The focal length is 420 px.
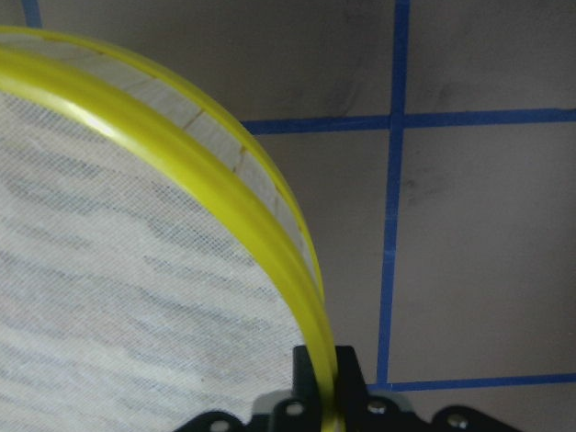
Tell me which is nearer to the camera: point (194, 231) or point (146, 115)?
point (146, 115)

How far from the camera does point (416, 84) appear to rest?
294mm

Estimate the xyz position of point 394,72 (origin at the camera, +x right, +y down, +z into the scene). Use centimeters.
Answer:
(7.4, -9.9, 29.1)

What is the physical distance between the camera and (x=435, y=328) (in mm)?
365

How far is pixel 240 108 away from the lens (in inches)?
11.76

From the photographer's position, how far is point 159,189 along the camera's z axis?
136 mm

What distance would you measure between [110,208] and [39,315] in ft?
0.20

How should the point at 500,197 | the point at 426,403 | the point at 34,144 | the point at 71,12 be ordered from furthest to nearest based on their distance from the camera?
the point at 426,403 → the point at 500,197 → the point at 71,12 → the point at 34,144

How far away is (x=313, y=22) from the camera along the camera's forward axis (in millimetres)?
280

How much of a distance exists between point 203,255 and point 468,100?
0.24 metres

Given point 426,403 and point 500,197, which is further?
point 426,403

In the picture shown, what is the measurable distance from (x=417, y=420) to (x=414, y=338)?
10.80 inches

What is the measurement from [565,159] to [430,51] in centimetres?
13.4

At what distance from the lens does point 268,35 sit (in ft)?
0.93

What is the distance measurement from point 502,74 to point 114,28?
10.44 inches

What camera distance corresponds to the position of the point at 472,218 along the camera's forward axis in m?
0.33

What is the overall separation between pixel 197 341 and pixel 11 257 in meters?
0.07

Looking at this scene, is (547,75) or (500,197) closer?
(547,75)

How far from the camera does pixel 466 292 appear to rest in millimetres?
353

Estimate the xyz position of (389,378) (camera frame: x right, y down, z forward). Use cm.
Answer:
(9.1, 14.6, 38.3)

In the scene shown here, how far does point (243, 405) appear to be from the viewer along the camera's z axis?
0.598ft

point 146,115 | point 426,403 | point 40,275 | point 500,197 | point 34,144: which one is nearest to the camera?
point 146,115

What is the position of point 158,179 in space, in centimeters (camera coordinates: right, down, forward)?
(-4.0, -1.1, 13.3)
